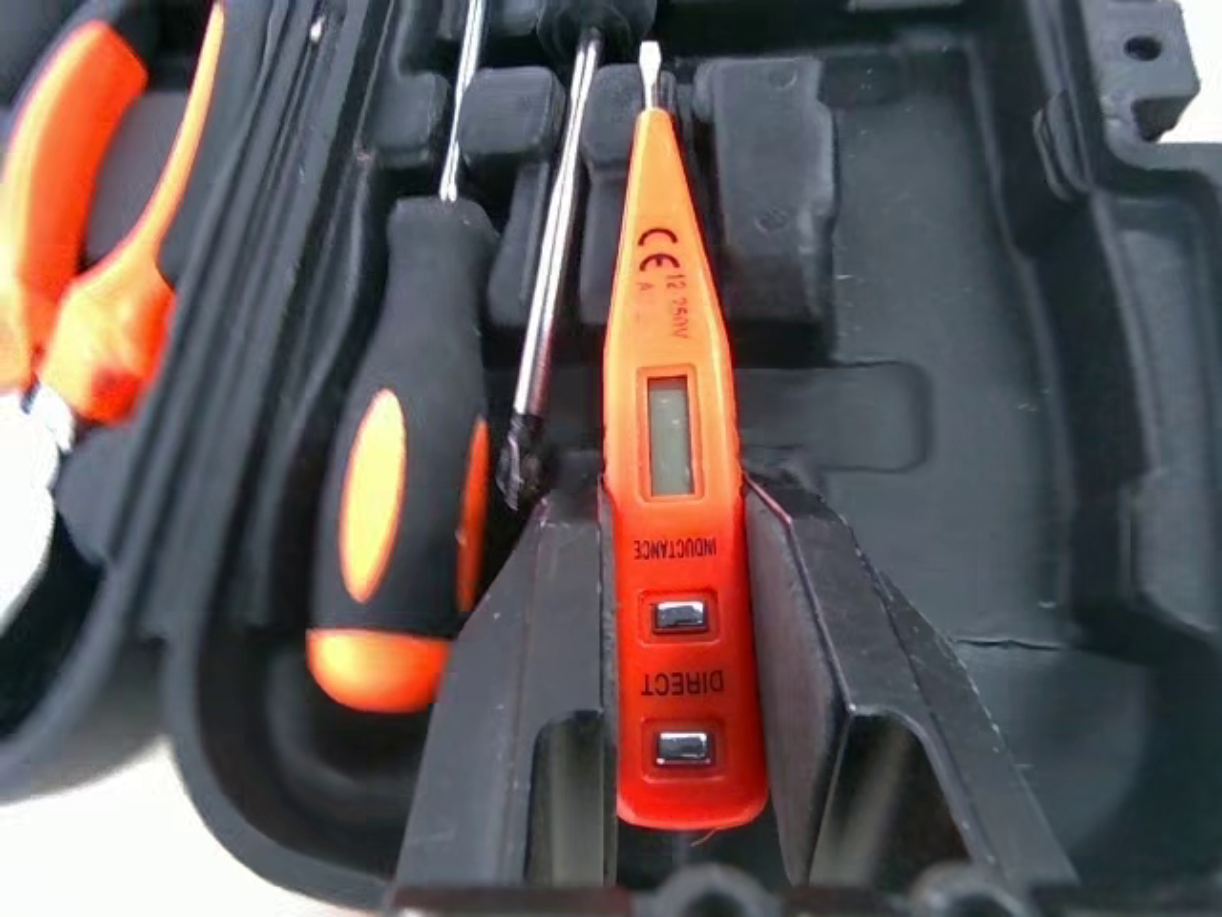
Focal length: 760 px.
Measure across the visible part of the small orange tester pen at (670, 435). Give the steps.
Actual span ~ 1.6 cm
Endpoints: (605, 438), (735, 433)
Span in the image = sqrt((735 - 605)**2 + (438 - 433)**2) = 130 px
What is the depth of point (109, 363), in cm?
12.5
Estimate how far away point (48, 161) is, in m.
0.145
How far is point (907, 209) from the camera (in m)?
0.131
